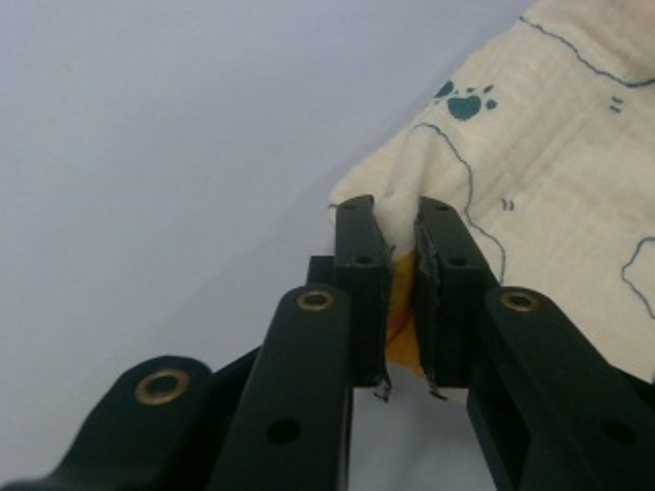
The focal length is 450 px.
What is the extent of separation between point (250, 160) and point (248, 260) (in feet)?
0.120

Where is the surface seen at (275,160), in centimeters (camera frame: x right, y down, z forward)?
(-1.7, -2.9, 15.2)

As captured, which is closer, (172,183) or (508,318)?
(508,318)

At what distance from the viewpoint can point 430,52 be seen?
17.4 centimetres

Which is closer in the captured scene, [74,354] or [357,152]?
[74,354]

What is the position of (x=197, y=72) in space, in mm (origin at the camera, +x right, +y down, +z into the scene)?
(-48, -64, 168)

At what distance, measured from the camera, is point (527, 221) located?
0.124m

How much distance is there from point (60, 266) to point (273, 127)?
7.9 centimetres

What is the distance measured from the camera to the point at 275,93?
0.164 m

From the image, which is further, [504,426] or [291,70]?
[291,70]

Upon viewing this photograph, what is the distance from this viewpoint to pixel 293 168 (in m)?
0.150

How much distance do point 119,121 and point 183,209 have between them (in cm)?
4.3

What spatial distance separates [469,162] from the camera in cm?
12.4

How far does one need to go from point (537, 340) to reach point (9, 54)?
0.655 feet

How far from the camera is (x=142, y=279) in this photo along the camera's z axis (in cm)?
13.4

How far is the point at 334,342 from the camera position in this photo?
0.066 metres

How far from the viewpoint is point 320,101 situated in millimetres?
163

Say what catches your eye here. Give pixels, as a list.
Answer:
- cloth (582,205)
